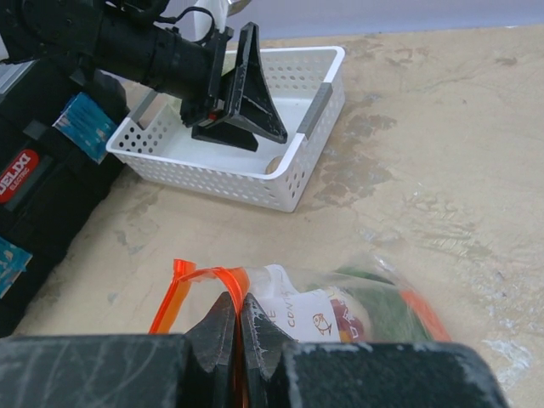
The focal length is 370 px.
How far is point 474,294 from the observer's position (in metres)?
0.337

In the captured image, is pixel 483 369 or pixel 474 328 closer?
pixel 483 369

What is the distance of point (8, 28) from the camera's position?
0.800 feet

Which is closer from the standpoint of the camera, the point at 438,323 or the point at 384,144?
the point at 438,323

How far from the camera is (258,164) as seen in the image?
51.0cm

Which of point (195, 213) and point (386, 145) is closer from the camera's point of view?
point (386, 145)

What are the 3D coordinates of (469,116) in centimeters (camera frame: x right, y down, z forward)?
(22.8, -10.1, 44.6)

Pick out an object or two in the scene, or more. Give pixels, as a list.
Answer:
- orange-red zipper (235, 283)

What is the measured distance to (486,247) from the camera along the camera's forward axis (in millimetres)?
357

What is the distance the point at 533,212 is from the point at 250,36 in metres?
0.318

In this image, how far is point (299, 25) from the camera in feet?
2.171

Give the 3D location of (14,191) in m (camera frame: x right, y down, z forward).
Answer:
(-0.333, -0.016, 0.449)

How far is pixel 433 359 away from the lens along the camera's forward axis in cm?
3.4

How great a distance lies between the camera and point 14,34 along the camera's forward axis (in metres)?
0.247

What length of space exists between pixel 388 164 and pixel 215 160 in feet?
0.798

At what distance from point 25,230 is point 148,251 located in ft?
0.529

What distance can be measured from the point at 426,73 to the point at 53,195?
0.535m

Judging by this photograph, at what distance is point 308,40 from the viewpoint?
64.6cm
